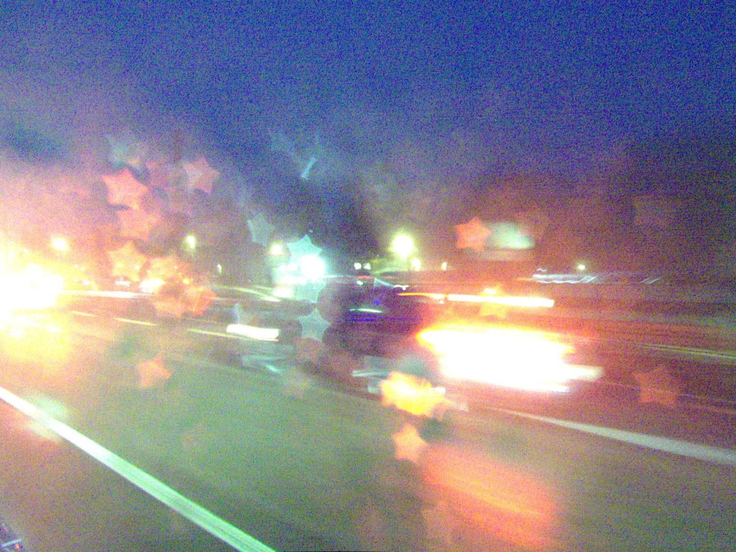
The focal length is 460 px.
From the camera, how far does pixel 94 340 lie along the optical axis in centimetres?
1159

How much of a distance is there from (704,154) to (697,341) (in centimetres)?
1743

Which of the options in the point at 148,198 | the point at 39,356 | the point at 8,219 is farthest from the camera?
the point at 8,219

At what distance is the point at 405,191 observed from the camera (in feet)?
156

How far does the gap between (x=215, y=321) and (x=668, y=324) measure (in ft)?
50.1

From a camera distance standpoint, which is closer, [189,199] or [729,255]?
[729,255]

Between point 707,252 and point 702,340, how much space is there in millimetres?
17627

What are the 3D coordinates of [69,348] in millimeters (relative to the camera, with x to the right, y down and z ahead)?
(-6800, 1605, 10011)

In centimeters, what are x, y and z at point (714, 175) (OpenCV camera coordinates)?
(1471, -417, 2057)

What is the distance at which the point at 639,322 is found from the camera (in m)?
7.57

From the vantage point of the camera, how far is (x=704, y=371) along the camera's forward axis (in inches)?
284

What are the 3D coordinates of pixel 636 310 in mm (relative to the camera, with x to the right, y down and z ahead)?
(21935, 2746, 39207)

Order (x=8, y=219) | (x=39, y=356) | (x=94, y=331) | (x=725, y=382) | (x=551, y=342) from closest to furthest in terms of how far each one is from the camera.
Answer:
(x=551, y=342) < (x=725, y=382) < (x=39, y=356) < (x=94, y=331) < (x=8, y=219)

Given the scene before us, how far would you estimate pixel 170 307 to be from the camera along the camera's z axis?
73.5 feet

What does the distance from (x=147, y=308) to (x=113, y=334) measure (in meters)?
13.6

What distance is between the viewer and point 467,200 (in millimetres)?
26919

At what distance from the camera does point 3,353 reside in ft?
30.1

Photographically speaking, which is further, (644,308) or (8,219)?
(8,219)

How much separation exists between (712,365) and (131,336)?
12.8 metres

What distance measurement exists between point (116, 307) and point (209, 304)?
11.9 metres

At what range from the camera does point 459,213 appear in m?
27.8

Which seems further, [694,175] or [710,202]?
[710,202]

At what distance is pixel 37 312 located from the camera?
2037 centimetres
